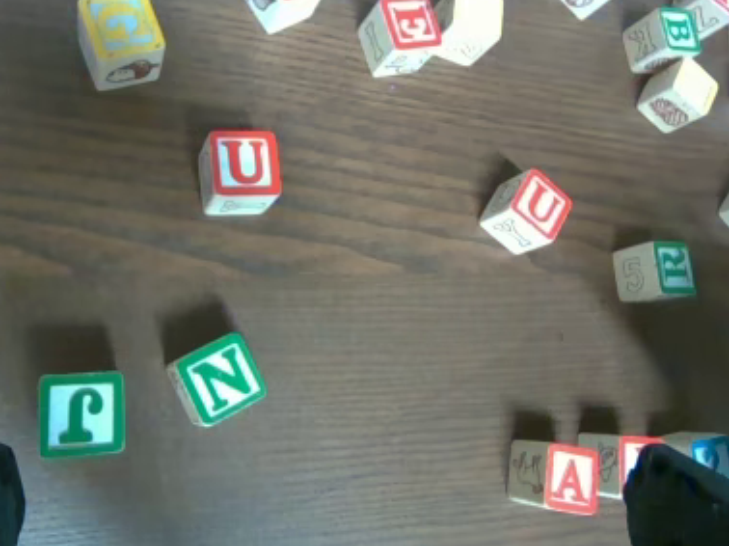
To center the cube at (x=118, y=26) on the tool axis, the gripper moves 8.6 cm to the left and 4.4 cm up.
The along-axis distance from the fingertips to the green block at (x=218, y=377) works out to 13.5 cm.
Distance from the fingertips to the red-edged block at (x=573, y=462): 24.8 cm.
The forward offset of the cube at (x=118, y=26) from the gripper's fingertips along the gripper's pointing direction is 21.6 cm.
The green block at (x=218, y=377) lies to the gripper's left.
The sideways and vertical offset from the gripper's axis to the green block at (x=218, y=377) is 3.9 cm to the left and 8.1 cm down.
